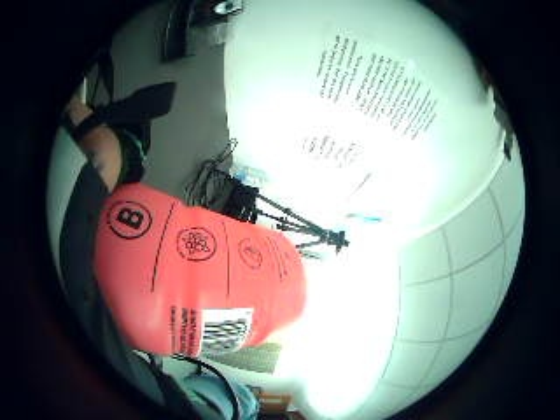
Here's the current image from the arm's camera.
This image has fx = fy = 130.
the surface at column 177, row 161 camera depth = 0.25 m.
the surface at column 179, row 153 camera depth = 0.24 m.
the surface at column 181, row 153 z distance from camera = 0.25 m.
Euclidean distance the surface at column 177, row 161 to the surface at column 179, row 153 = 0.02 m.
